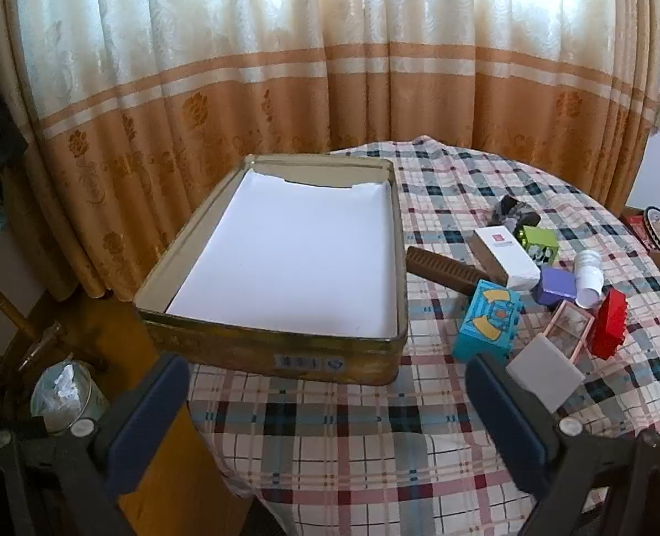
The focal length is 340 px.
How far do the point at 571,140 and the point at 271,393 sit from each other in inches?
38.07

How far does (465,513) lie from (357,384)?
11.7cm

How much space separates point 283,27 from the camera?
23.58 inches

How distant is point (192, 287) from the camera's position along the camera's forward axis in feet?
0.959

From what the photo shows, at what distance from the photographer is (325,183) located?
0.437 meters

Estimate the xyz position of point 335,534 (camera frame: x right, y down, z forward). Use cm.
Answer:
(0.4, 15.1, 14.7)

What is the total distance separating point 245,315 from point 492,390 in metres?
0.218

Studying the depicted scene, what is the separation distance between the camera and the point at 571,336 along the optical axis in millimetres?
224

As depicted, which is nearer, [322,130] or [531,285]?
[531,285]

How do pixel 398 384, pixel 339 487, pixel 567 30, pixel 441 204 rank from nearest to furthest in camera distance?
pixel 339 487
pixel 398 384
pixel 441 204
pixel 567 30

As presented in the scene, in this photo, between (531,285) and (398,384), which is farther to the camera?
(531,285)

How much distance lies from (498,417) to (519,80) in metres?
0.846

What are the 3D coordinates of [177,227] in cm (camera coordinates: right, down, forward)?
(-43.7, -11.5, 89.8)

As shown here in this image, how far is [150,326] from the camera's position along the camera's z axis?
0.214m

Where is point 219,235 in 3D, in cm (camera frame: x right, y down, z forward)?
(-11.9, -3.5, 35.1)

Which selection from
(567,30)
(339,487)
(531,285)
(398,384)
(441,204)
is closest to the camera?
(339,487)

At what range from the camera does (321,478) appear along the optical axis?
0.173 m

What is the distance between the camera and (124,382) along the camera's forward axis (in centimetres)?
86.6

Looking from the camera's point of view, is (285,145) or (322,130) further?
(285,145)

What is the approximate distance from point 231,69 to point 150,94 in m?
0.215

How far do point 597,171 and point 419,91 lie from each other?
1.812 feet

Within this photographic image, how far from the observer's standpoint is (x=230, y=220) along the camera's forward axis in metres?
0.371

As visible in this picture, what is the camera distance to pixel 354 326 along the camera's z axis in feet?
0.848
